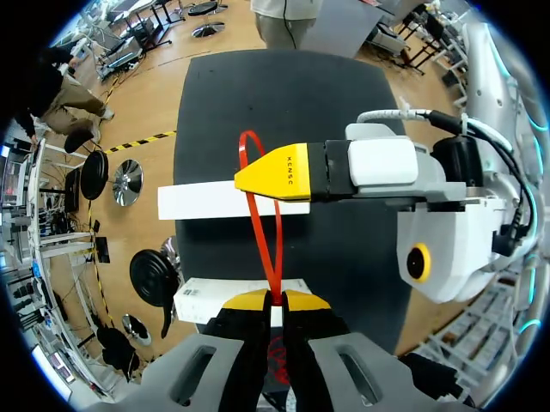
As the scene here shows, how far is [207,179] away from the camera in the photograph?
1.301 feet

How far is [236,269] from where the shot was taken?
406mm

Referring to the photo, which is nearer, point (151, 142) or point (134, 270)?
point (134, 270)

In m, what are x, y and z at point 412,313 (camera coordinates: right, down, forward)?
(1.474, 1.129, 1.377)

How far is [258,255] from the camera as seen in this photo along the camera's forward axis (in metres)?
0.411

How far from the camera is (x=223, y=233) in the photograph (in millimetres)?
403

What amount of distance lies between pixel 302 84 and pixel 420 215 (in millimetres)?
488

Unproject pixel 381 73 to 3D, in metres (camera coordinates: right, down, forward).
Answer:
(0.383, -0.522, 0.451)

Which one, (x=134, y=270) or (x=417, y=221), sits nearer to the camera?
(x=417, y=221)

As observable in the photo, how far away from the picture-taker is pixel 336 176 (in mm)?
78

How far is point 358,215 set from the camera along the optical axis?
0.435 meters

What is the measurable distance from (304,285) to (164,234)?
46.02 inches

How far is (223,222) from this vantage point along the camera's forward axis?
40.3cm

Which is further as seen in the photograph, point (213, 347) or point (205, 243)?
point (205, 243)

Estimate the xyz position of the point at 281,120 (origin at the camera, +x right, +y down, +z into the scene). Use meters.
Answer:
(0.006, -0.229, 0.414)

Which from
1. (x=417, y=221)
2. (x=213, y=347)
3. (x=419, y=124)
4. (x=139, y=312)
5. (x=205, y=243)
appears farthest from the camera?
(x=419, y=124)

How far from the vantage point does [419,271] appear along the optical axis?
0.292 feet

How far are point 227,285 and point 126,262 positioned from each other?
1395mm

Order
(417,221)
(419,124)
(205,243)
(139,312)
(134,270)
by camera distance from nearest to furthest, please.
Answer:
(417,221), (205,243), (134,270), (139,312), (419,124)

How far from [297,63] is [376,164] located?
1.847 feet

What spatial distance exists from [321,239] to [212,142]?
1.158ft

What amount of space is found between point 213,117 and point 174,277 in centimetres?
74.3

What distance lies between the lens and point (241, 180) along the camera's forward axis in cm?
10.3
